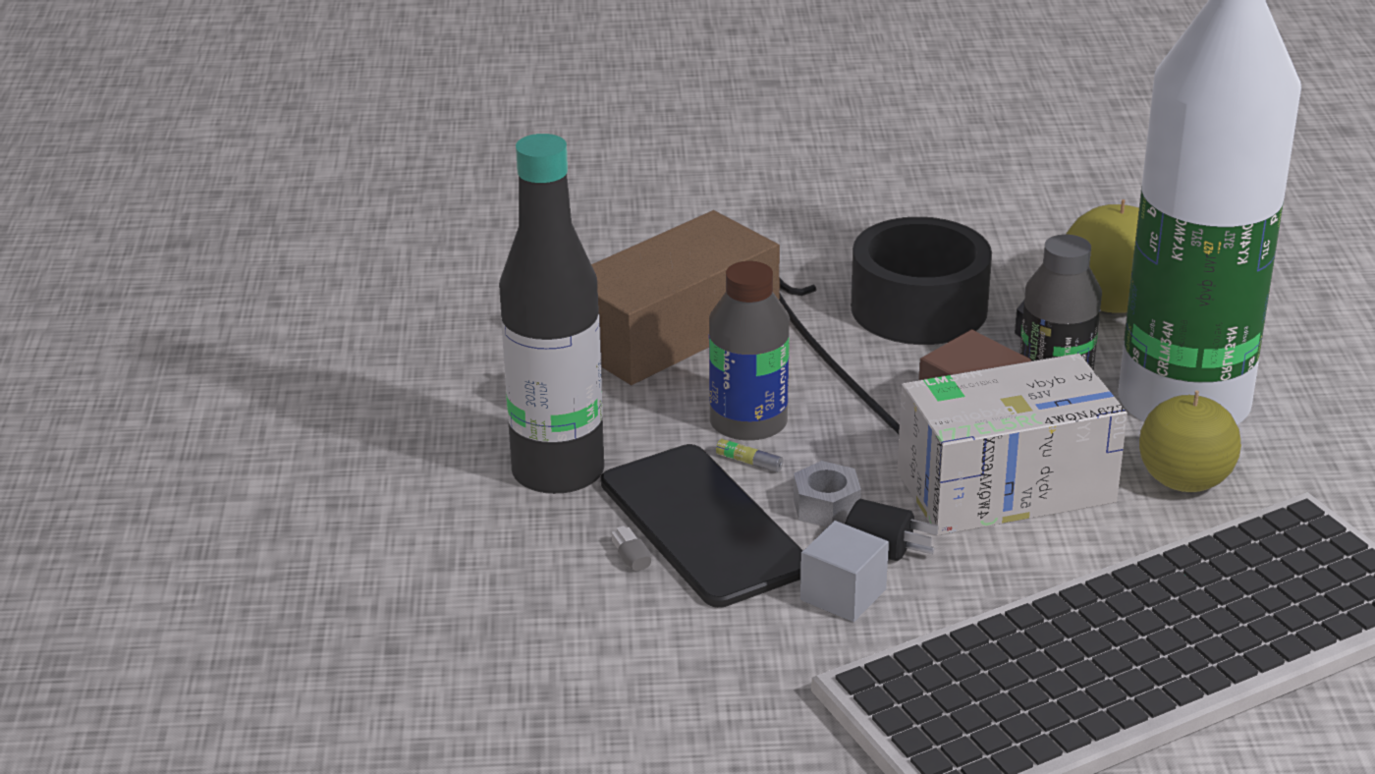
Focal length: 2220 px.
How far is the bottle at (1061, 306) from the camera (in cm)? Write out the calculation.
Physical size ≈ 8.0 cm
Edge pixels: (1056, 356), (1069, 234)
Apparent size = √((1069 − 1056)² + (356 − 234)²) = 123 px
Depth = focal length × physical size ÷ apparent size = 2220 × 8.0 ÷ 123 = 144.4 cm
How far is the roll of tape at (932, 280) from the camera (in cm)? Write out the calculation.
Physical size ≈ 9.6 cm
Edge pixels: (851, 277), (989, 283)
Apparent size = √((989 − 851)² + (283 − 277)²) = 138 px
Depth = focal length × physical size ÷ apparent size = 2220 × 9.6 ÷ 138 = 154.4 cm
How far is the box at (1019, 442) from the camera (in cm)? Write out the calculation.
Physical size ≈ 14.3 cm
Edge pixels: (898, 463), (1125, 424)
Apparent size = √((1125 − 898)² + (463 − 424)²) = 230 px
Depth = focal length × physical size ÷ apparent size = 2220 × 14.3 ÷ 230 = 138.0 cm
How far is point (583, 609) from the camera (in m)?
1.310
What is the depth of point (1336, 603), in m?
1.281
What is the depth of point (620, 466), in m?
1.416
